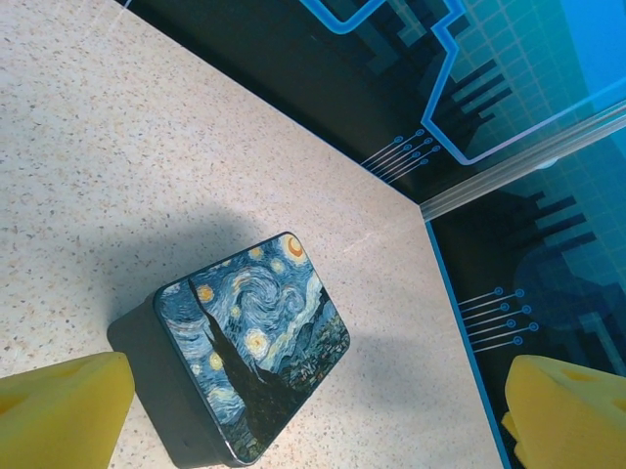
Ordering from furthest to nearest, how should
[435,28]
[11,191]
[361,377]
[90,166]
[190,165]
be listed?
[435,28]
[361,377]
[190,165]
[90,166]
[11,191]

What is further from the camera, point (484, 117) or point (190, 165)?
point (484, 117)

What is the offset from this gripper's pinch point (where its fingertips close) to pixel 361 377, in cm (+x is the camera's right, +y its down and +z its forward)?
(6.1, 15.0, 39.5)

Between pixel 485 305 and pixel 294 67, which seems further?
pixel 485 305

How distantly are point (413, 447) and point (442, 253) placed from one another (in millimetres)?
542

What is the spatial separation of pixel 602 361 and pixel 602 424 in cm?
81.5

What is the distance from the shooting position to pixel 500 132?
0.791 metres

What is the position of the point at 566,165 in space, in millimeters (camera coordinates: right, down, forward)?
(549, -148, 815)

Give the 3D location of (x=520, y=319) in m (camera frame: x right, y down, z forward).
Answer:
(0.439, 0.180, 0.797)

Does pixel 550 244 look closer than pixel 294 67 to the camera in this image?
No

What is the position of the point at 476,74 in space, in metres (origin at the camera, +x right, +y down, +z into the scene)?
(0.282, -0.274, 0.649)

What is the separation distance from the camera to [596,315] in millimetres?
714

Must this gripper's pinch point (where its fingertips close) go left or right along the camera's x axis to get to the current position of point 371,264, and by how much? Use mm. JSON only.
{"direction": "right", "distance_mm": 96}

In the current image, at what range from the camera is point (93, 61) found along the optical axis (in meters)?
0.378

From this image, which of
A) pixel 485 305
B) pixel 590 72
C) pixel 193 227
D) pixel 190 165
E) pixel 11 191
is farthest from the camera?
pixel 485 305

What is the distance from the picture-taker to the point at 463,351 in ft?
2.546

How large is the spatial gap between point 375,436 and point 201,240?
0.313m

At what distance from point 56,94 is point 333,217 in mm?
389

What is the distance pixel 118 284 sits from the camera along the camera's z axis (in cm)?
30.3

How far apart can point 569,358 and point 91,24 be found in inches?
36.13

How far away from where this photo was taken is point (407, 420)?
524 mm

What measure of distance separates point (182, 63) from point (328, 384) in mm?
436

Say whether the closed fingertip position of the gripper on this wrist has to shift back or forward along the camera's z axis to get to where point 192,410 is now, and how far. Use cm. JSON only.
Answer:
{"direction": "forward", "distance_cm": 14.9}

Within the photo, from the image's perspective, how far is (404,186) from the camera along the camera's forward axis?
91.2 centimetres

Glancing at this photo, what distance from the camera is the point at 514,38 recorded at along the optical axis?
0.596 metres

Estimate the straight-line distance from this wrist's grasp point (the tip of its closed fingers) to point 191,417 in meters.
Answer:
0.191

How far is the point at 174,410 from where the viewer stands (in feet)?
0.831
